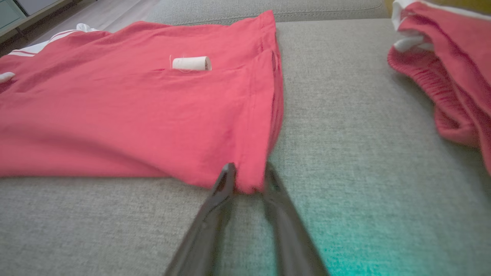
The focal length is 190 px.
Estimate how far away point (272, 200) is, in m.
0.07
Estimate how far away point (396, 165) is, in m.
0.10
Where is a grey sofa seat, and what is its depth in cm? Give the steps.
Pixel: (185, 12)
Endpoints: (151, 12), (387, 12)
Size in pixels = 387 - 151 = 236 px
True size ~ 49.5 cm
Distance from the camera = focal length * true size / size in pixels = 190 * 49.5 / 236 = 39.9 cm
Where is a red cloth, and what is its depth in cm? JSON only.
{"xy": [108, 115], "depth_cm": 12.6}
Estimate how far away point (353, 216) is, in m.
0.08
